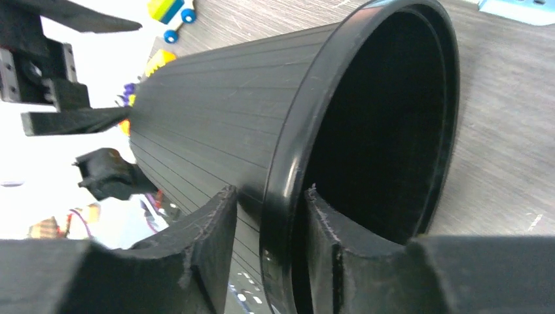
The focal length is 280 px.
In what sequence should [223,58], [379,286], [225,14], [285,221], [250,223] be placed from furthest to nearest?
[225,14]
[223,58]
[250,223]
[285,221]
[379,286]

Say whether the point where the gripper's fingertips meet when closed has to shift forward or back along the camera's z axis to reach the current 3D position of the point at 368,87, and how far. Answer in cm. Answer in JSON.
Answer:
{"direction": "forward", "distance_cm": 8.0}

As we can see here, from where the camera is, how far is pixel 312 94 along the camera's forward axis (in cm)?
11.2

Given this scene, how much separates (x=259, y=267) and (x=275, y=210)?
1.54 inches

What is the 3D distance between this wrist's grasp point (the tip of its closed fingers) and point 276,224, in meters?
0.04

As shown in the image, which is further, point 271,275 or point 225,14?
point 225,14

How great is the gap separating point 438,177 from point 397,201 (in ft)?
0.14

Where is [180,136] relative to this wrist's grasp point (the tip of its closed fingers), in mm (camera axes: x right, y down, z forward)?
(-64, -35, 54)

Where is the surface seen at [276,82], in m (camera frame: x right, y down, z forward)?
(0.001, -0.038, 0.138)

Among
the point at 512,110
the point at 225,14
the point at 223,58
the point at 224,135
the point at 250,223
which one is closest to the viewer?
the point at 250,223

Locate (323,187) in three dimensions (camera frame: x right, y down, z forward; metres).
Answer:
(0.045, 0.024, 0.256)

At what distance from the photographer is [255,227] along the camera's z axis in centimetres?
13.3

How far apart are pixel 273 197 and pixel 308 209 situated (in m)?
0.02

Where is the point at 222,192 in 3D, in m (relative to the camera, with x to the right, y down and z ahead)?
(-0.024, 0.015, 0.135)

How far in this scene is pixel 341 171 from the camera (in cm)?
26.2

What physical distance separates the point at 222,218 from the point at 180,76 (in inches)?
6.57

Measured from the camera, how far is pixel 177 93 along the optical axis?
22.5 centimetres

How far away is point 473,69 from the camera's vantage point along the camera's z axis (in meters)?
0.27

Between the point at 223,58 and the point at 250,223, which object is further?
the point at 223,58

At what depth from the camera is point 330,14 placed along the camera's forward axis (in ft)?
1.21

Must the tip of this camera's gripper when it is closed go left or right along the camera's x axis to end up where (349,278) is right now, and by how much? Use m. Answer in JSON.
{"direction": "right", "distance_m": 0.019}

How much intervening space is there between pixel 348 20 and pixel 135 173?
51.1 cm

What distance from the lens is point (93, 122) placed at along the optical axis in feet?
0.98

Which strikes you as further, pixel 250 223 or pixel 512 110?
pixel 512 110

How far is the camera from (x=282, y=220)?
0.11 meters

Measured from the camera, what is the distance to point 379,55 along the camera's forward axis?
20.5 cm

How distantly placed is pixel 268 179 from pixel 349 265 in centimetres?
6.1
